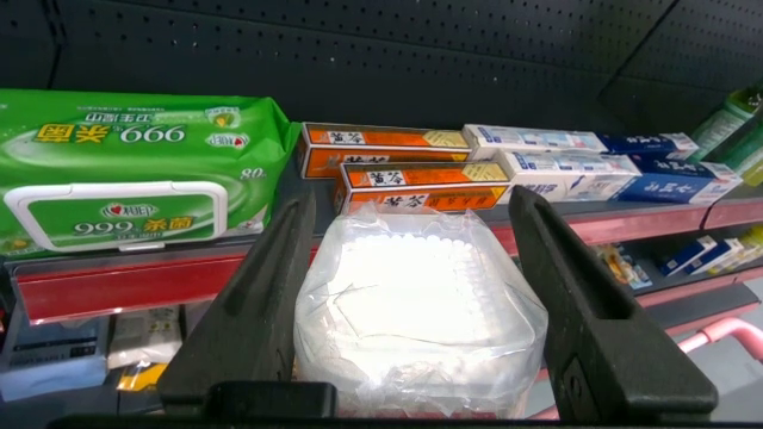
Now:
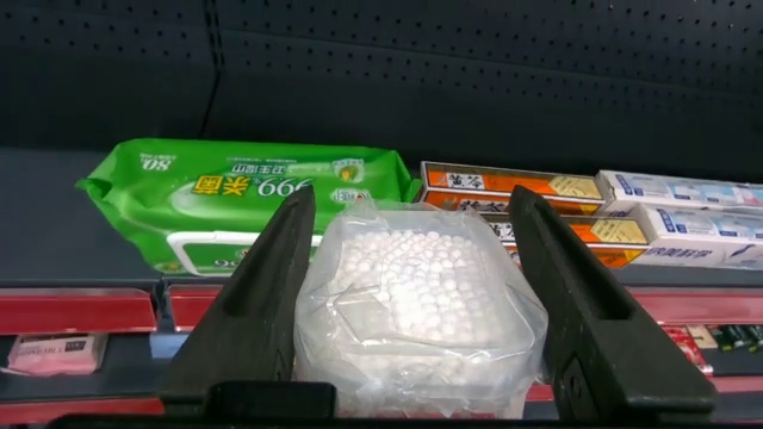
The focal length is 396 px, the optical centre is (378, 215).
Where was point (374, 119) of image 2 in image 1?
[251, 92]
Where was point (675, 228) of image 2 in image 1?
[527, 165]
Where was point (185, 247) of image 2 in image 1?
[31, 207]
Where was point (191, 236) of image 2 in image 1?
[38, 192]
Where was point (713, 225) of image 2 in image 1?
[555, 162]
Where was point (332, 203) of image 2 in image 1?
[208, 146]
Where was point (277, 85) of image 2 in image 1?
[137, 60]
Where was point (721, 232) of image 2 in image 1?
[561, 167]
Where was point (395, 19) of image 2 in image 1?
out of view
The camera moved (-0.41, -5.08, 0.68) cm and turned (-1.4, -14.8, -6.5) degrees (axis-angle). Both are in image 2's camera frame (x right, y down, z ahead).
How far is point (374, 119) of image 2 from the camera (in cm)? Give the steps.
In image 1: (251, 92)
Lens distortion: small
Corrected for the turn = (251, 92) rotated by (1.4, 14.8, 6.5) degrees = (371, 79)
Shift in y = 79 - 119 = -40 px
Pixels from centre = 79 - 215 = -136 px
Depth = (focal length * move down - pixels from centre * move ahead) / shift = (396 * (-5.08) - (-136) * 0.68) / (-40) = (-2011.68 - (-92.48)) / (-40) = -1919.2 / (-40) = 48.0 cm
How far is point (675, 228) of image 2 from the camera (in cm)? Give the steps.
In image 1: (527, 165)
Lens distortion: small
Corrected for the turn = (527, 165) rotated by (1.4, 14.8, 6.5) degrees = (667, 173)
Shift in y = 173 - 228 = -55 px
Pixels from centre = 173 - 215 = -42 px
Depth = (focal length * move down - pixels from centre * move ahead) / shift = (396 * (-5.08) - (-42) * 0.68) / (-55) = (-2011.68 - (-28.56)) / (-55) = -1983.12 / (-55) = 36.1 cm
